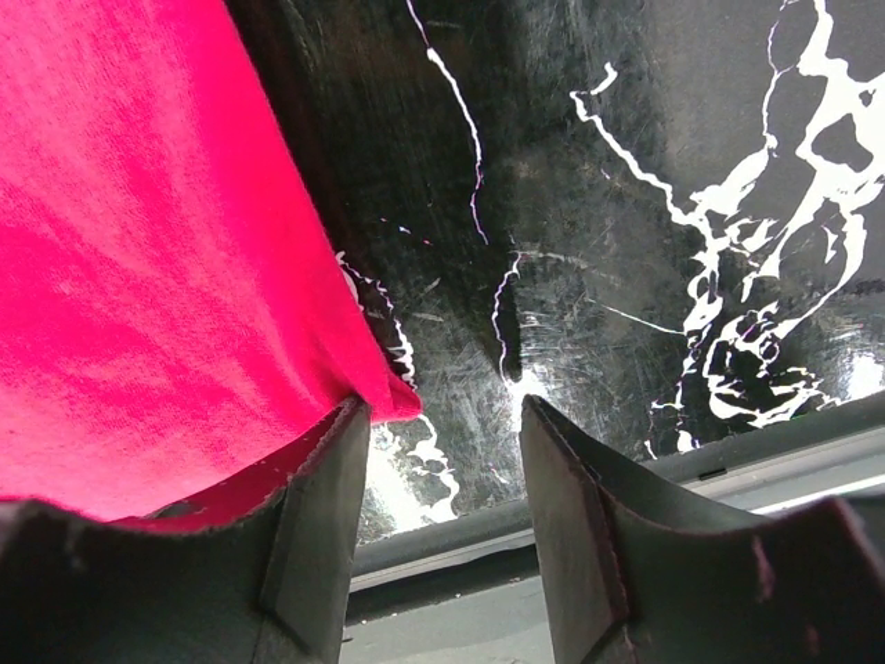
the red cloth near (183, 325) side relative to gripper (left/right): left
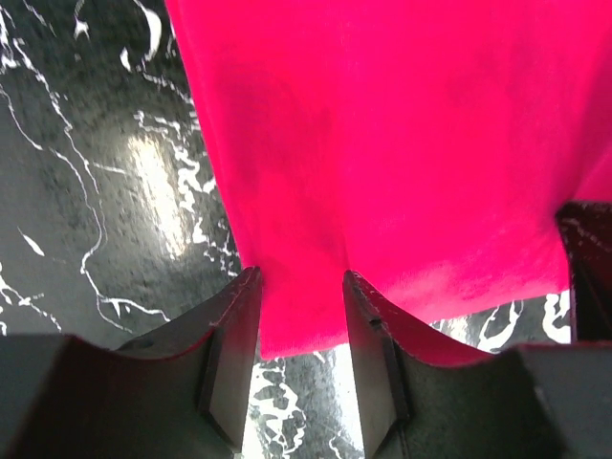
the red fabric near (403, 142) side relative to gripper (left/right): right
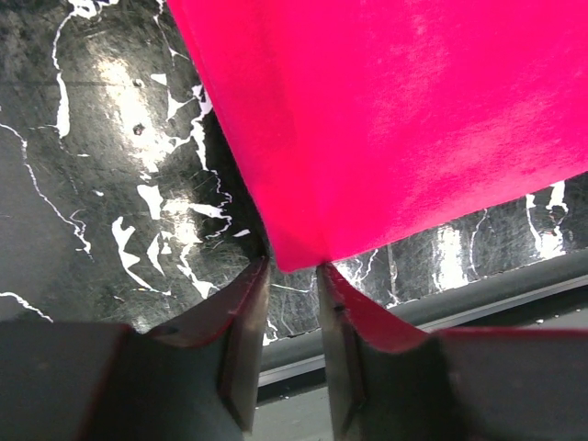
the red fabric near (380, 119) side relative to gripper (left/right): right
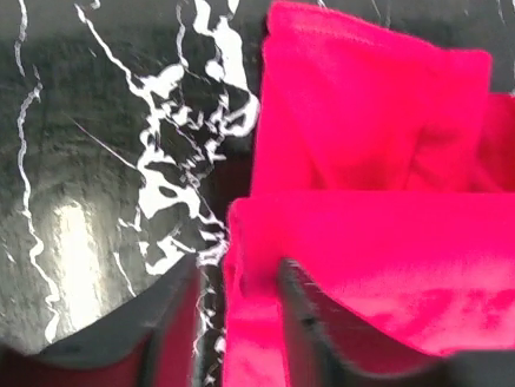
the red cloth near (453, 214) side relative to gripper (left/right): right
